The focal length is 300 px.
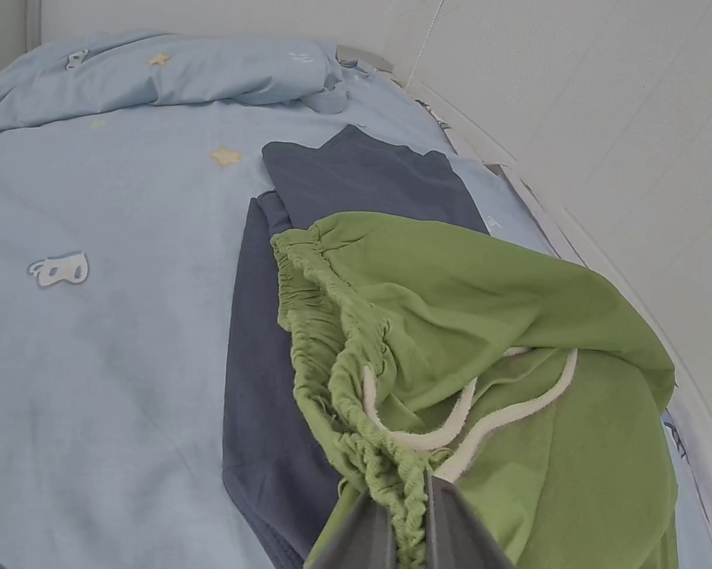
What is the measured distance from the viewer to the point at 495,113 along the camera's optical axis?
503mm

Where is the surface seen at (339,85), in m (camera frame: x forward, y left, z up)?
(0.495, 0.038, 0.349)

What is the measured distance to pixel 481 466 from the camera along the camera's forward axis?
0.113 m

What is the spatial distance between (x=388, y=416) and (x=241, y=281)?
5.28 inches

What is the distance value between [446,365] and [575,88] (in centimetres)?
47.4

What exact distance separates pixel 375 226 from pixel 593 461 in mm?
194

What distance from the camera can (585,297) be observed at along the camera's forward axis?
153 millimetres

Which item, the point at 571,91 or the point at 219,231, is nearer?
the point at 219,231

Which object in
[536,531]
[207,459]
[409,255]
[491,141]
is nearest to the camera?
[536,531]

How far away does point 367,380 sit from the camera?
0.360 feet

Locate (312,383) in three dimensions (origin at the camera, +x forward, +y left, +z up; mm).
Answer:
(117, 18, -39)

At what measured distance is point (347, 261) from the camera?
19.1 cm

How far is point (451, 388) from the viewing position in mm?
132

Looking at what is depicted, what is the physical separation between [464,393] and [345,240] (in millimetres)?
123

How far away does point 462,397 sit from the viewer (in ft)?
0.442

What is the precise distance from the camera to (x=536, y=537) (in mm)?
88

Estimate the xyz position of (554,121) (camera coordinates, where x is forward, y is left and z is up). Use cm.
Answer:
(38.1, -29.3, 26.3)

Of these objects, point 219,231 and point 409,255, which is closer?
point 409,255

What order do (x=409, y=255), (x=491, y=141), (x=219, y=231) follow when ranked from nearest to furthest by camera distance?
(x=409, y=255) → (x=219, y=231) → (x=491, y=141)

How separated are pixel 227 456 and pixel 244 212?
191 millimetres

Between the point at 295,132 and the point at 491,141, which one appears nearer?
the point at 295,132

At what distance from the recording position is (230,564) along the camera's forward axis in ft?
0.313

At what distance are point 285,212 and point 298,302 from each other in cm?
10.4
